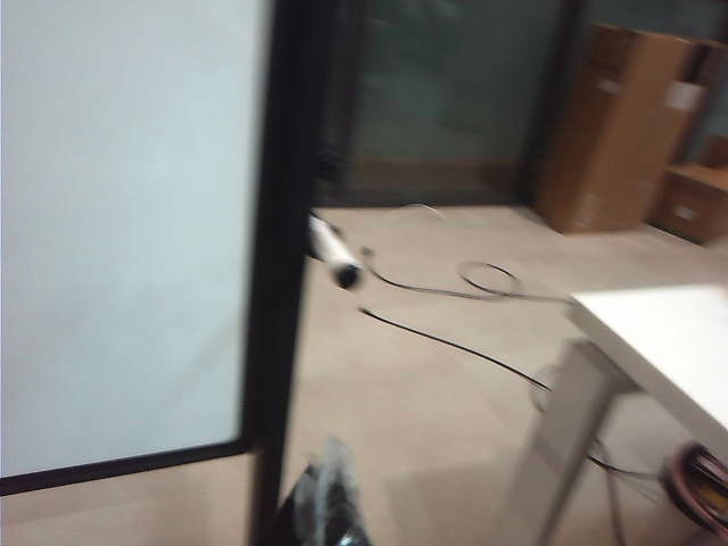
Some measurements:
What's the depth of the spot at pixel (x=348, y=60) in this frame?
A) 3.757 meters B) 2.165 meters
B
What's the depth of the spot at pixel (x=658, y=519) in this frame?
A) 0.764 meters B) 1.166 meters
B
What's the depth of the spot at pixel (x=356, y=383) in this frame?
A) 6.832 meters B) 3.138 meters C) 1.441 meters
C
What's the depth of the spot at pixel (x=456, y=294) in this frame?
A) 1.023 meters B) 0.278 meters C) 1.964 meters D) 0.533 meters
C
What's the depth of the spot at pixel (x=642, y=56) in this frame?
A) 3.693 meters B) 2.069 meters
B
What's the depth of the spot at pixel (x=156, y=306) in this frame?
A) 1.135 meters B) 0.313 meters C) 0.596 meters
B
